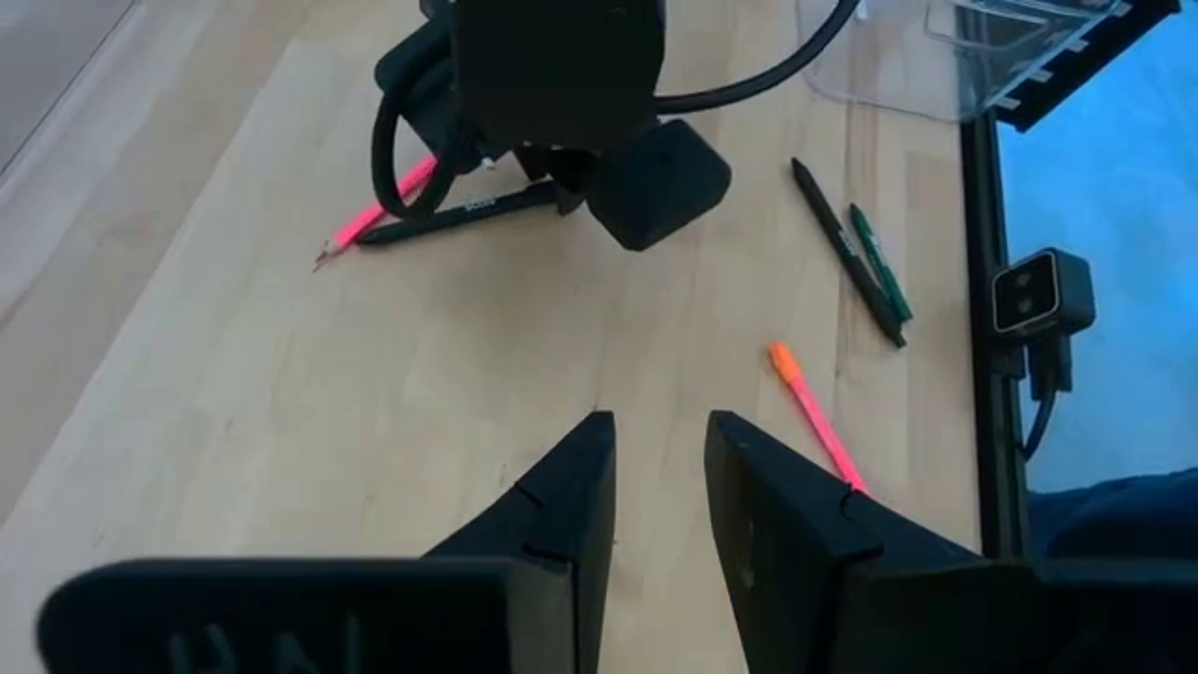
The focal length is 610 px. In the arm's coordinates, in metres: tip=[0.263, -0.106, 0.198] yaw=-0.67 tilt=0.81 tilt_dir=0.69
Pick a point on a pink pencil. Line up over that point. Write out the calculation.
Pink pencil: at (783, 362)
Spot straight below the gripper: (532, 561)
Gap right in the image ≈ 0.138 m
Gap up in the image ≈ 0.112 m
Image right, in the arm's axes = (cos(yaw), sin(yaw)) = (cos(-0.67), sin(-0.67)) = (0.784, -0.621)
Image up, in the arm's axes = (-sin(yaw), cos(yaw)) = (0.621, 0.784)
Move = gap right · image right + gap up · image up = 0.138 · (0.784, -0.621) + 0.112 · (0.621, 0.784) = (0.178, 0.002) m
New position = tip + move = (0.263, -0.106) + (0.178, 0.002) = (0.441, -0.104) m
Distance to move = √(0.178² + 0.002²) = 0.178 m
Lined up before the move (within 0.02 m)? 0.178 ≥ 0.02, so no
